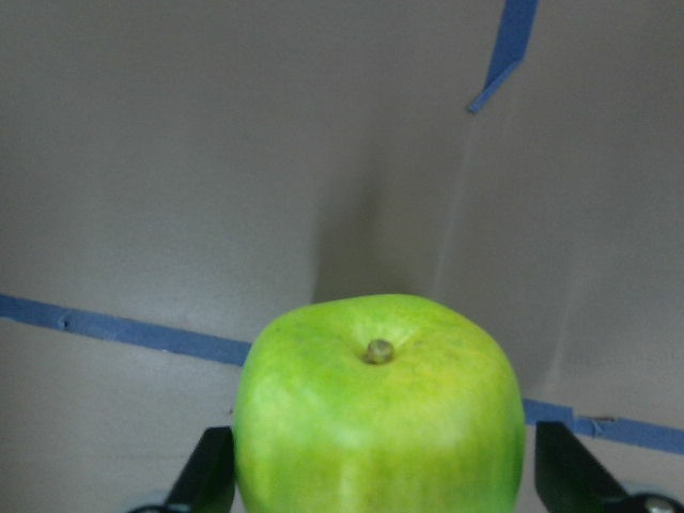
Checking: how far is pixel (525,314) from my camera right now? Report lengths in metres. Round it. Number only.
0.17

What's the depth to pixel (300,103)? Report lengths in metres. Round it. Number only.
0.16

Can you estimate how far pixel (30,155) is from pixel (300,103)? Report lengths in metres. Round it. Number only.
0.10

